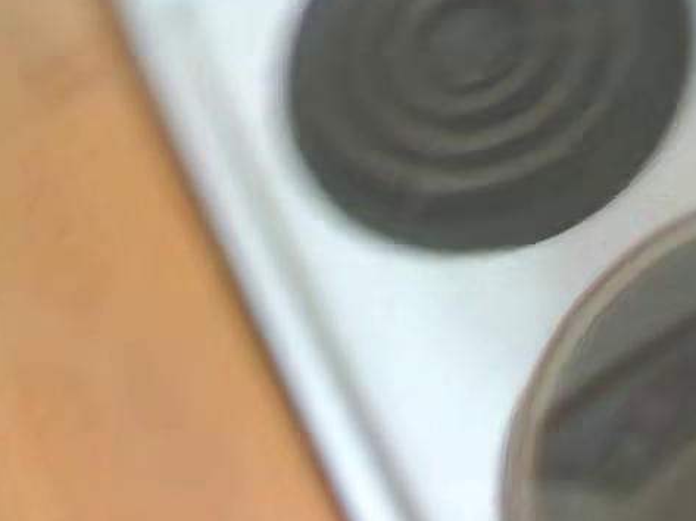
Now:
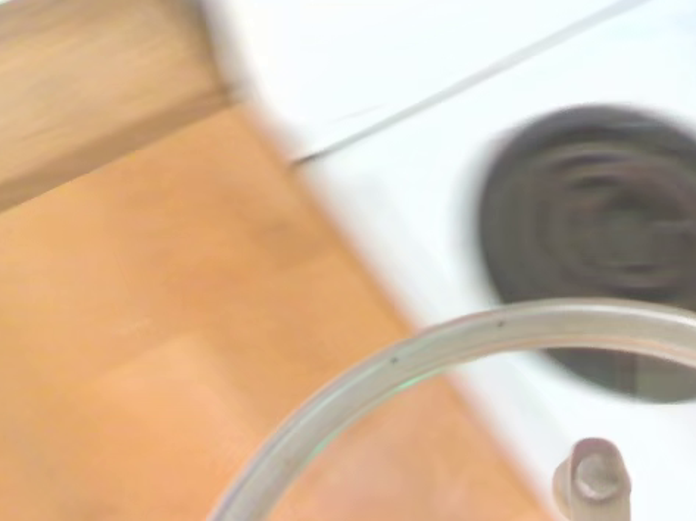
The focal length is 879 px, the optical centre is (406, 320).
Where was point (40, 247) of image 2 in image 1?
out of view
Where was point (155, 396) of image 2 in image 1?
out of view
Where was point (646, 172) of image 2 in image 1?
out of view
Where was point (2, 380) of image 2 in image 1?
out of view
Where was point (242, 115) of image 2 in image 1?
out of view
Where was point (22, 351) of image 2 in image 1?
out of view
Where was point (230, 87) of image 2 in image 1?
out of view
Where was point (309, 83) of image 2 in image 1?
out of view
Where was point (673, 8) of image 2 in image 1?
out of view
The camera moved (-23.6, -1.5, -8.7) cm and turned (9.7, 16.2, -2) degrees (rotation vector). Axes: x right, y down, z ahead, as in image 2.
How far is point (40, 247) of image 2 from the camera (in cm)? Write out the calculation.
Same point in image 1: out of view, so can't triangulate
Depth ≈ 48.3 cm
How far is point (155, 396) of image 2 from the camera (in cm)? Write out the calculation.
Same point in image 1: out of view, so can't triangulate
Depth ≈ 45.8 cm
